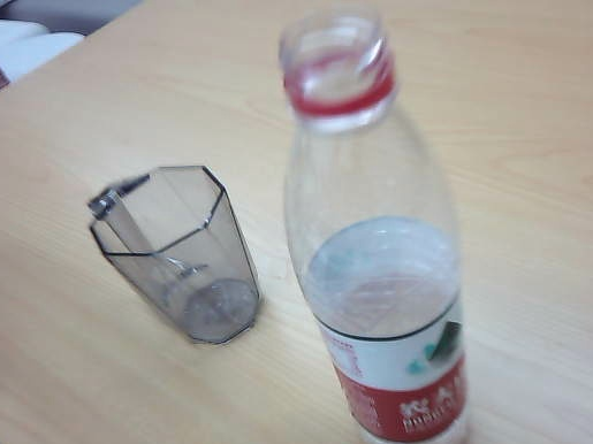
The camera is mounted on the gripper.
Prompt: Before I pick it up, is the mug wider than 20 cm? (yes/no)
Response: No

Prompt: What's the overall length of the mug?
Response: 11.8 cm

Prompt: Find the distance between the bottle and the camera.
Response: 17.0 cm

Prompt: How far do you reckon the mug @ (180, 253) is from the bottle @ (374, 266)?
Response: 15.8 cm

